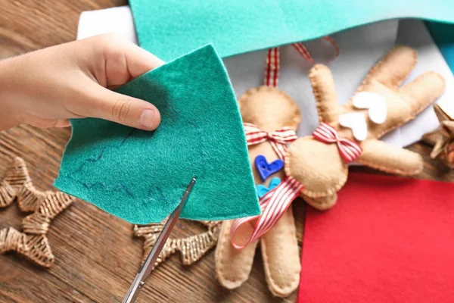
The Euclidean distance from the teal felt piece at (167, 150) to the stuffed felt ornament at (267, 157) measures 13.4 cm.
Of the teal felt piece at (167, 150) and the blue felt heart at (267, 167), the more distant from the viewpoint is the blue felt heart.
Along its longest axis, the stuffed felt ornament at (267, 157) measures 19.1 cm.
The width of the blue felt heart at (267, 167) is 2.2 cm.
